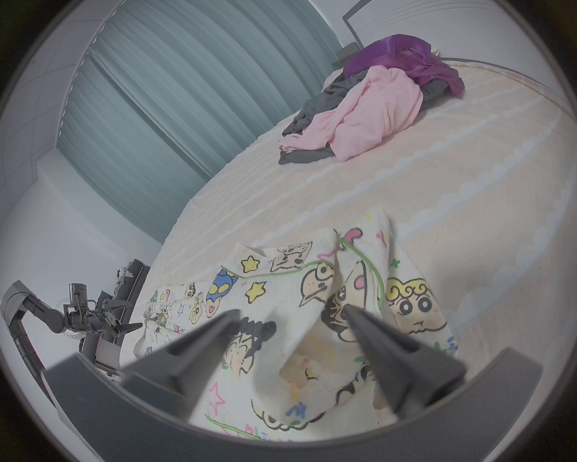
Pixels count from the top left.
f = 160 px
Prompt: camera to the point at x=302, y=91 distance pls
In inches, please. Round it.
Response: Close to 41 inches.

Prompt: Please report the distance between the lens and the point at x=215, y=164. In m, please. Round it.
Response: The camera is 1.41 meters from the point at x=215, y=164.

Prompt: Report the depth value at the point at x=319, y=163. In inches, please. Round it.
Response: That's 10 inches.

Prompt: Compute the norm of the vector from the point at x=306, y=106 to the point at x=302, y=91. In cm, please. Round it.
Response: Somewhere around 115 centimeters.

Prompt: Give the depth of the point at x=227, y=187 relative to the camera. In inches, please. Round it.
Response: Roughly 23 inches.

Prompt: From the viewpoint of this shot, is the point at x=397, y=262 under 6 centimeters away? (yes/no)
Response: no

